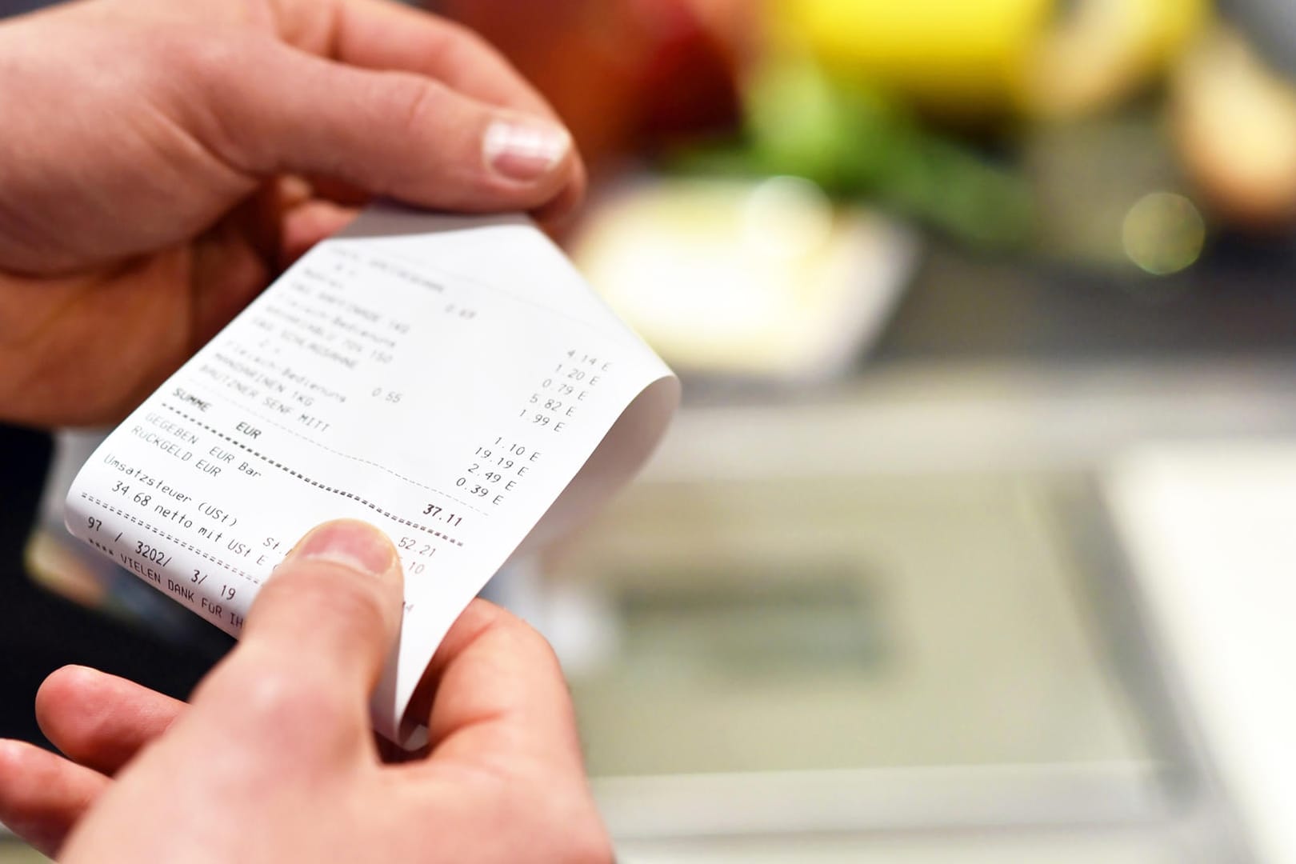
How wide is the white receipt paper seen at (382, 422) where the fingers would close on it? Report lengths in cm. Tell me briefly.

Just about 8.1 centimeters.

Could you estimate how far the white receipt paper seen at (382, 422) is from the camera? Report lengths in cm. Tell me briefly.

Its depth is about 28.2 centimeters.

